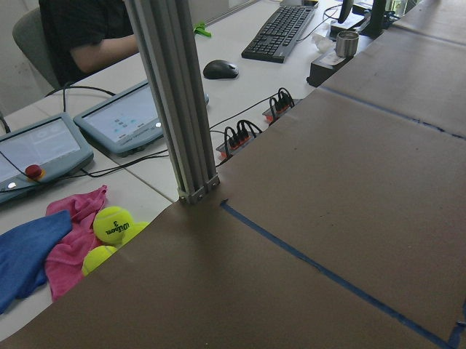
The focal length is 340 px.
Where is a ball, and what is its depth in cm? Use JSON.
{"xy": [111, 225], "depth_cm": 60.4}
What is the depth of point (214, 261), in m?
0.476
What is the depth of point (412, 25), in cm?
103.9
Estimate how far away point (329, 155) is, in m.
0.624
